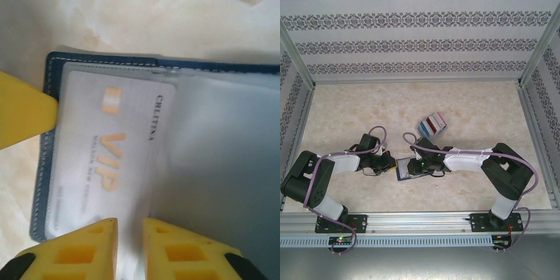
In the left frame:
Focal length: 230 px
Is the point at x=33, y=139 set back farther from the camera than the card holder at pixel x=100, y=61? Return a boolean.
true
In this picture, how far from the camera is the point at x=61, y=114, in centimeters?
It's about 11.6 cm away.
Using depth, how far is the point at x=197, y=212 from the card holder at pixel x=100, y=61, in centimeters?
Looks like 7.9 cm.
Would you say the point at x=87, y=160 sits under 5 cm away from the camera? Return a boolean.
false
